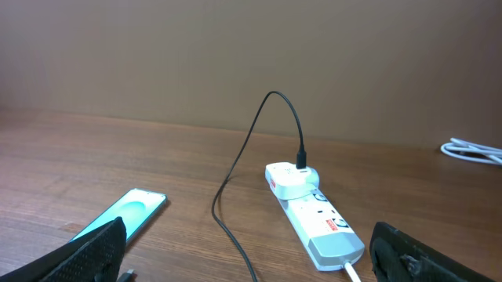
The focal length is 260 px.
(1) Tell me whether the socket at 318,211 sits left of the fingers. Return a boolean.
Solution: false
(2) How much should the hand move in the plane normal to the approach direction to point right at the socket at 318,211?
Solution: right by 94 mm, then down by 159 mm
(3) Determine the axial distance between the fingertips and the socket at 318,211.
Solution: 201 mm
